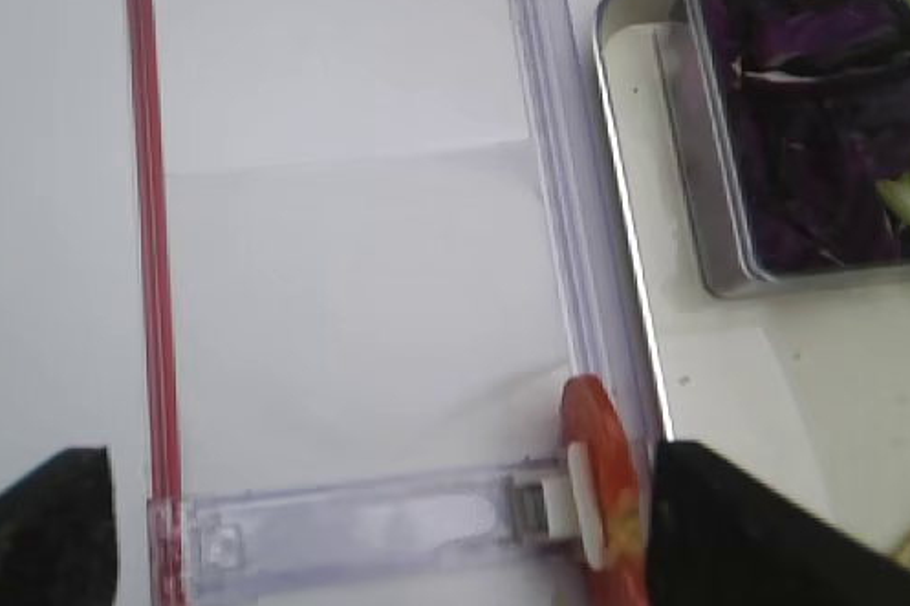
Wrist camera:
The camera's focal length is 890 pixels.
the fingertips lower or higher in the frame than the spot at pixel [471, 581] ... higher
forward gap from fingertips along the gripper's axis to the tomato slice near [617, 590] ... 5 in
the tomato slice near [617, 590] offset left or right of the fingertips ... right: 3 in
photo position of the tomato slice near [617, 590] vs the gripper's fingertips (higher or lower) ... lower
